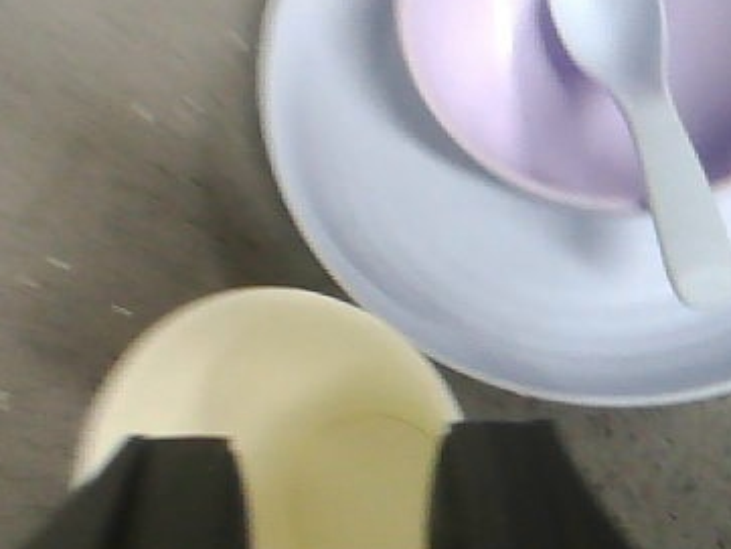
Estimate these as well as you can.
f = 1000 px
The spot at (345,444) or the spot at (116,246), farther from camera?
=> I'd go with the spot at (116,246).
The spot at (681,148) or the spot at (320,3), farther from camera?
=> I'd go with the spot at (320,3).
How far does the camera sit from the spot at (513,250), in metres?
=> The spot at (513,250) sits about 0.345 meters away.
